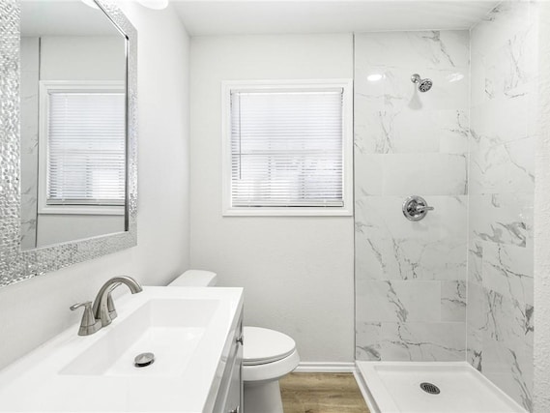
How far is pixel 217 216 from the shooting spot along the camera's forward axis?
227cm

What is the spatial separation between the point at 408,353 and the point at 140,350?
1.98m

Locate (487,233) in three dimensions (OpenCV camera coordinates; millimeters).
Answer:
(1386, 177, 2079)

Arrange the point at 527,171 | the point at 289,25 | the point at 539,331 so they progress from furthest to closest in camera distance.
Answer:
1. the point at 289,25
2. the point at 527,171
3. the point at 539,331

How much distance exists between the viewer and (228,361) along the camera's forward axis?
996 millimetres

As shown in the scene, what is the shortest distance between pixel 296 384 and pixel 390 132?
1.87 m

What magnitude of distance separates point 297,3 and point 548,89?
165 centimetres

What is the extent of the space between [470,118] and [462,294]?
126cm

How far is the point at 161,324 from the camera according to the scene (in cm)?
117

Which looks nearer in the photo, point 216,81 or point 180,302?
point 180,302

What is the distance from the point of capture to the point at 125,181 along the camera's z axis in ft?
4.11

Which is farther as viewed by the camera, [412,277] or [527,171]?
[412,277]

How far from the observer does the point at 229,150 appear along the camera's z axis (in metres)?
2.27

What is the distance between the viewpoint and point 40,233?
2.64ft

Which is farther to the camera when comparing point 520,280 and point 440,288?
point 440,288

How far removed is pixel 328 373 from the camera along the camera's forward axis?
7.32 ft

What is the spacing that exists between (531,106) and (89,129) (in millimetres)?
2185

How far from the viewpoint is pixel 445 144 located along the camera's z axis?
88.7 inches

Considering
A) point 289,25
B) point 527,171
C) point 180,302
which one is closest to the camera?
point 180,302

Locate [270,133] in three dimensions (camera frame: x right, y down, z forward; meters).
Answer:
(-0.04, -0.54, 2.30)

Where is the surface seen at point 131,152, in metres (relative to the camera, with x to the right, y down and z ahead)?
(-0.61, -0.23, 1.29)

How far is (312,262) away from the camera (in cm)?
227

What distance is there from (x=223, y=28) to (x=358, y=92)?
1.06 meters
